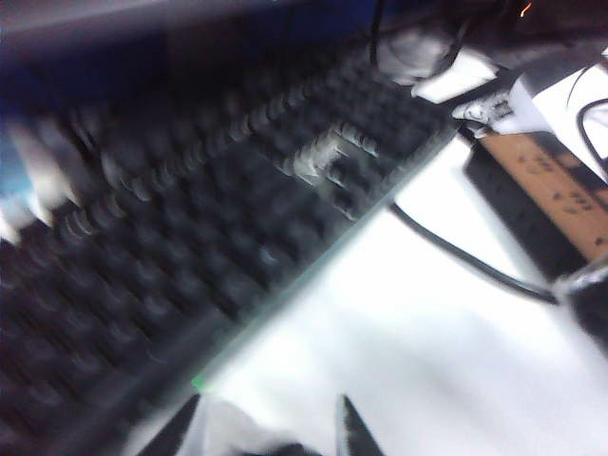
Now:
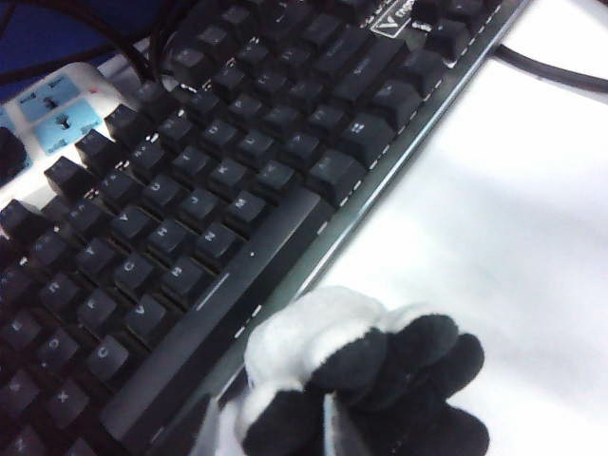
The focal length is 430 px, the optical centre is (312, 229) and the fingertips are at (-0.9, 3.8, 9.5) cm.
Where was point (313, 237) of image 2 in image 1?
[208, 342]
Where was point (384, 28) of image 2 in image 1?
[306, 176]
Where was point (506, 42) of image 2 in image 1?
[398, 201]
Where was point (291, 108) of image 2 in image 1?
[214, 227]
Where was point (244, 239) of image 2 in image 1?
[146, 337]
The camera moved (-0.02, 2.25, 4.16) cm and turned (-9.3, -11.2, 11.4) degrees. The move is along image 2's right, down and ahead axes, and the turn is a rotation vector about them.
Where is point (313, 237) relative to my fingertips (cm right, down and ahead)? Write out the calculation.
Match in image 1: (208, 342)
Lens distortion: small
Without the rotation = (208, 342) rotated by (9.3, 11.2, -11.4) degrees = (312, 277)
Disparity in y = 277 − 237 = 40 px
Pixels from centre = 277 − 229 = 48 px
Depth = (focal length × move down − pixels from centre × move ahead) ÷ disparity = (430 × 2.25 − 48 × 4.16) ÷ 40 = (967.5 − 199.68) ÷ 40 = 767.82 ÷ 40 = 19.2 cm
Right of the camera = (x − centre x) × depth ÷ focal length = (313 − 312) × 19.2 ÷ 430 = 0.0 cm
Down from the camera = (y − centre y) × depth ÷ focal length = (237 − 229) × 19.2 ÷ 430 = 0.4 cm
Offset = (right, down, depth) − fingertips = (0.0, 0.4, 19.2) − (-0.9, 3.8, 9.5) = (0.9, -3.4, 9.7) cm
If I closed now, would that point be between the fingertips? no
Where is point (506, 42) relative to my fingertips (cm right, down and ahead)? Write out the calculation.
Match in image 1: (398, 201)
Lens distortion: small
Without the rotation = (398, 201) rotated by (9.3, 11.2, -11.4) degrees = (478, 99)
Disparity in y = 99 − 42 = 57 px
Pixels from centre = 99 − 229 = -130 px
Depth = (focal length × move down − pixels from centre × move ahead) ÷ disparity = (430 × 2.25 − (-130) × 4.16) ÷ 57 = (967.5 − (-540.8)) ÷ 57 = 1508.3 ÷ 57 = 26.5 cm
Right of the camera = (x − centre x) × depth ÷ focal length = (506 − 312) × 26.5 ÷ 430 = 12.0 cm
Down from the camera = (y − centre y) × depth ÷ focal length = (42 − 229) × 26.5 ÷ 430 = -11.5 cm
Offset = (right, down, depth) − fingertips = (12.0, -11.5, 26.5) − (-0.9, 3.8, 9.5) = (12.9, -15.3, 17.0) cm
If I closed now, would that point be between the fingertips? no
